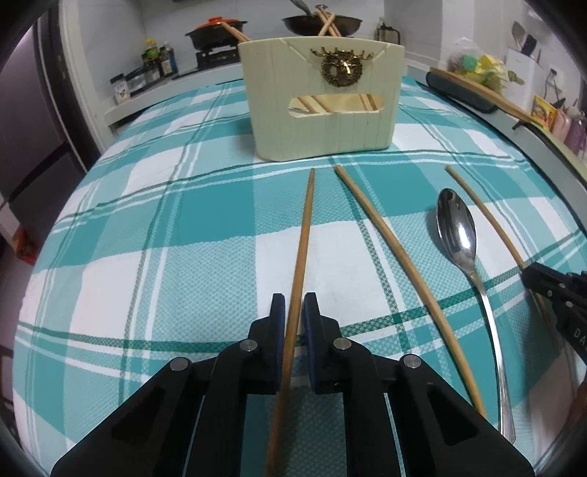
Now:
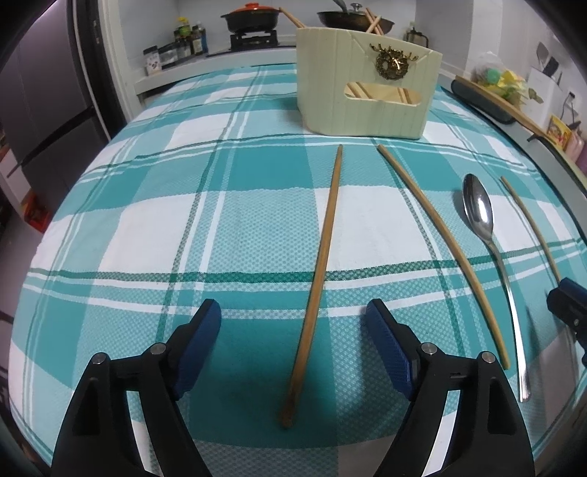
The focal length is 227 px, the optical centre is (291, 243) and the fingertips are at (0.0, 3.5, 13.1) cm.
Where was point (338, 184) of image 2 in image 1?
[283, 226]
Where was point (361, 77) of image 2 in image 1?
[308, 89]
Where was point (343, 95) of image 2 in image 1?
[290, 113]
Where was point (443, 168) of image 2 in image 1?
[416, 181]
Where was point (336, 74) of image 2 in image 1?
[278, 91]
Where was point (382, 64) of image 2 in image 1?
[329, 70]
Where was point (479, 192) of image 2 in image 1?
[457, 212]
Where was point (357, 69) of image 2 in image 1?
[301, 81]
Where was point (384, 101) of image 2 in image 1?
[340, 112]
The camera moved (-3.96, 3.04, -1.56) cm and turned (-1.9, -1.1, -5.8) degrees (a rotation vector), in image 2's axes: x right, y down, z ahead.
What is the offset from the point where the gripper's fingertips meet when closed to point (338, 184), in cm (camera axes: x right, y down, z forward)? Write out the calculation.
Same point in image 1: (283, 226)
Lens distortion: small
Corrected for the turn = (283, 226) rotated by (1.9, 1.1, 5.8) degrees = (289, 218)
Parallax in x = 289 − 338 = -49 px
Pixels from centre = 289 − 291 = -2 px
Depth = (focal length × move right − pixels from centre × move ahead) / parallax = (227 × (-3.96) − (-2) × (-1.56)) / (-49) = (-898.92 − 3.12) / (-49) = -902.04 / (-49) = 18.4 cm
Right of the camera ≈ 3.9 cm
Down from the camera ≈ -5.0 cm
From the fingertips = (right, down, depth) − fingertips = (3.9, -5.0, 18.4) − (0.0, 3.5, 13.1) = (3.9, -8.5, 5.3) cm
Is that point where the fingertips would close? no
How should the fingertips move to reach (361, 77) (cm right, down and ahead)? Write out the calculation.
Same point in image 1: (308, 89)
Lens distortion: too large to triangulate
Depth by eye ≈ 17.3 cm
Right of the camera ≈ 7.0 cm
Down from the camera ≈ -16.5 cm
From the fingertips = (right, down, depth) − fingertips = (7.0, -16.5, 17.3) − (0.0, 3.5, 13.1) = (7.0, -20.0, 4.2) cm
Is that point where the fingertips would close? no
